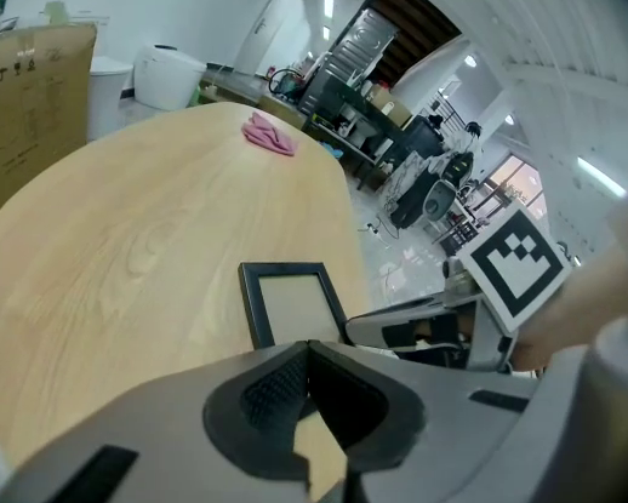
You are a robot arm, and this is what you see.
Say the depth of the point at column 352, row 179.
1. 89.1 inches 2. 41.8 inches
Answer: 1
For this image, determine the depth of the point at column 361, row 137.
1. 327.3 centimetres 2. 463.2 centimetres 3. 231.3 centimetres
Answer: 3
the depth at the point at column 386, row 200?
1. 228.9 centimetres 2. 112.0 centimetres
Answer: 1
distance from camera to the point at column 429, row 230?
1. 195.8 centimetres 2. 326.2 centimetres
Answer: 2
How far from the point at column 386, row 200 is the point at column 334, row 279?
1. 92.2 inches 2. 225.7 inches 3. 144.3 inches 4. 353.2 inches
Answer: 1
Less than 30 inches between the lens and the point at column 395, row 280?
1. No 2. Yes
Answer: 1
